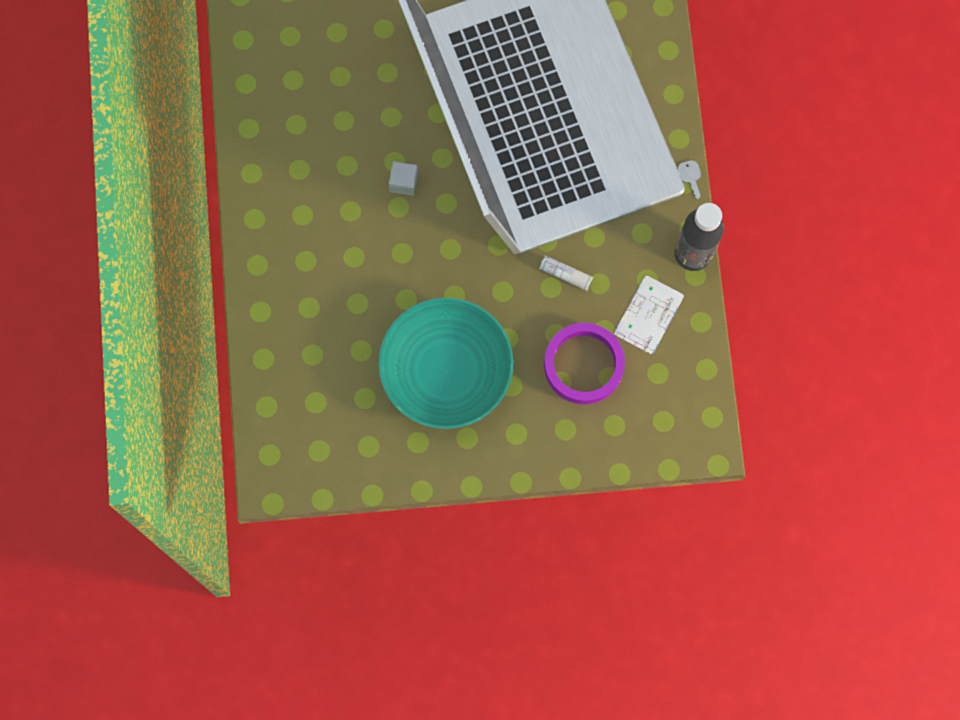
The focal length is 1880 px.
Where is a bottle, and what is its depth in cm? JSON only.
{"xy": [699, 237], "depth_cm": 221.4}
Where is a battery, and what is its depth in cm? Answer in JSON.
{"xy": [566, 273], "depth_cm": 230.8}
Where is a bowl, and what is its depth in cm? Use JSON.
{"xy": [446, 363], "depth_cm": 229.5}
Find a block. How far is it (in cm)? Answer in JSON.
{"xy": [403, 178], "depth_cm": 232.1}
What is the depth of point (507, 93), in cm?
236.7
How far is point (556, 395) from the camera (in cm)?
229.1
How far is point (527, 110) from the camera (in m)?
2.36
